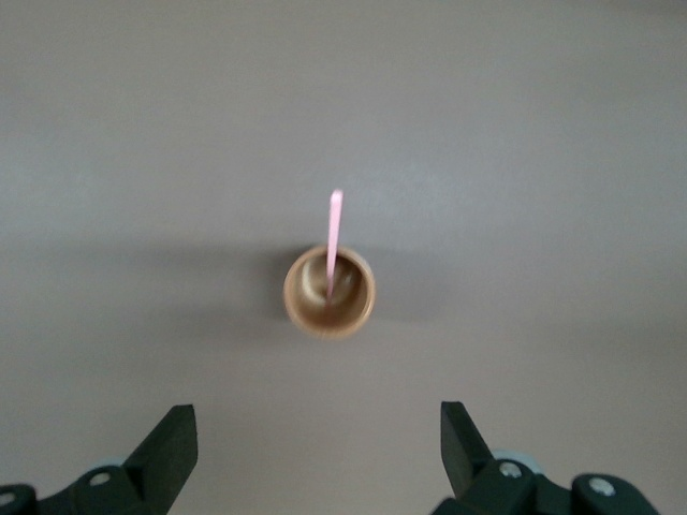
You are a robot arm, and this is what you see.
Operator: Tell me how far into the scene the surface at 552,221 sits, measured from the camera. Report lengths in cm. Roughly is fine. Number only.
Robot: 50
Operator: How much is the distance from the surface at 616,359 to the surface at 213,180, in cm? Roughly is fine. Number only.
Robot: 54
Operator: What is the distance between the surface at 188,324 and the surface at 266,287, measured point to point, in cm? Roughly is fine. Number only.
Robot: 10
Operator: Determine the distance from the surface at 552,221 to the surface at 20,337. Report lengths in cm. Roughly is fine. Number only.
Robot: 65
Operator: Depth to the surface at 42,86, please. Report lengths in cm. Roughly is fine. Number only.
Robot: 46
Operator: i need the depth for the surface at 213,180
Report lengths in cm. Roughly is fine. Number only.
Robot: 48
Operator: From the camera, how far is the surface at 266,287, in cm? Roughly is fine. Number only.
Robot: 49
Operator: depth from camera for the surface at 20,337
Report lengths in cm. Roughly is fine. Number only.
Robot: 48
